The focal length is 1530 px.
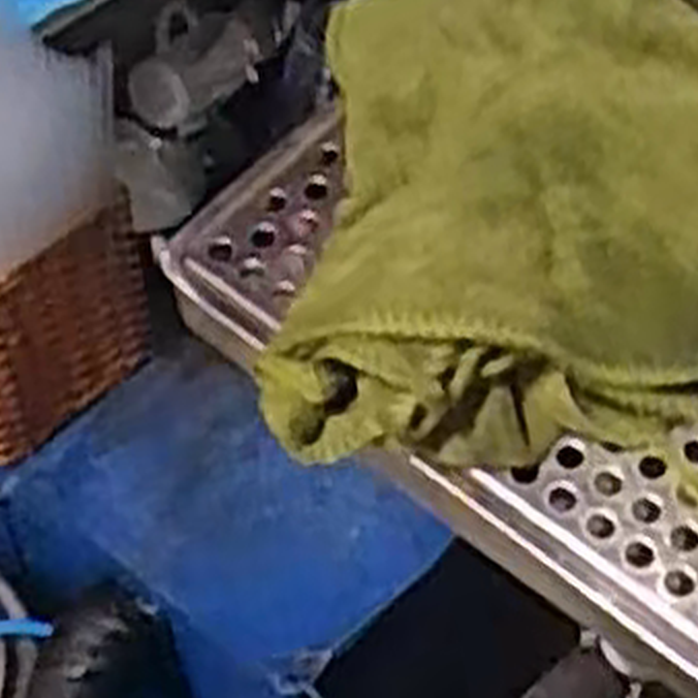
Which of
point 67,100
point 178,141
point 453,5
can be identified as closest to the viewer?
point 453,5

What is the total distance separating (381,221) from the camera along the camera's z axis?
1.413ft

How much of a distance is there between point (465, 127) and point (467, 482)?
0.105 meters

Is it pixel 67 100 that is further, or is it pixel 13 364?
pixel 13 364

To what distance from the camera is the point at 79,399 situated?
36.44 inches

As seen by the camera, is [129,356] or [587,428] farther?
[129,356]

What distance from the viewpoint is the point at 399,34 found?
507mm

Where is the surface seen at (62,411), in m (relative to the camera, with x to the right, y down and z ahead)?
(-0.168, 0.038, 0.921)

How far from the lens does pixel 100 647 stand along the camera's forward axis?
0.886m

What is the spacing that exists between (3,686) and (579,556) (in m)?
0.570

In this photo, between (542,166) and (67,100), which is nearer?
(542,166)

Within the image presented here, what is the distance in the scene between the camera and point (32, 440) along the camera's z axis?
92.0cm

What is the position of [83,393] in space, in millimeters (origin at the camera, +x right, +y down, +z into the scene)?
(-156, 27, 924)

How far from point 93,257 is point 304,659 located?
0.241m

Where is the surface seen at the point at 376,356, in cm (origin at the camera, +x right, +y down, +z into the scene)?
(0.8, 0.2, 41.2)

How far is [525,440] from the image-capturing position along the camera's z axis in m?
0.430

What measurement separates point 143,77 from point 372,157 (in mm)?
486

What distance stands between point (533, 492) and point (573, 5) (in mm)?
158

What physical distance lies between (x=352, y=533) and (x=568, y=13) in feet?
1.420

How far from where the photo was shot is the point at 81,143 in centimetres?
80.5

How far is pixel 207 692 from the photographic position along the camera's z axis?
35.63 inches

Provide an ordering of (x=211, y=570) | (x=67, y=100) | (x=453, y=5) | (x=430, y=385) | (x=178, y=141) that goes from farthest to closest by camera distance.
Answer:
(x=178, y=141) → (x=211, y=570) → (x=67, y=100) → (x=453, y=5) → (x=430, y=385)

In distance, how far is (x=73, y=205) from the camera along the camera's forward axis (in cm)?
85.3
